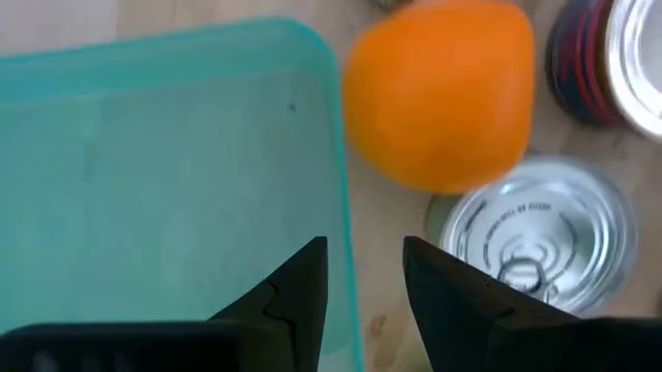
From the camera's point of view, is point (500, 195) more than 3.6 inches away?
Yes
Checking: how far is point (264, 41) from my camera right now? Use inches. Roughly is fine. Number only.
6
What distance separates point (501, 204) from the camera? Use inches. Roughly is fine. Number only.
6
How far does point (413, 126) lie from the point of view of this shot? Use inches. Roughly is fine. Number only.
4
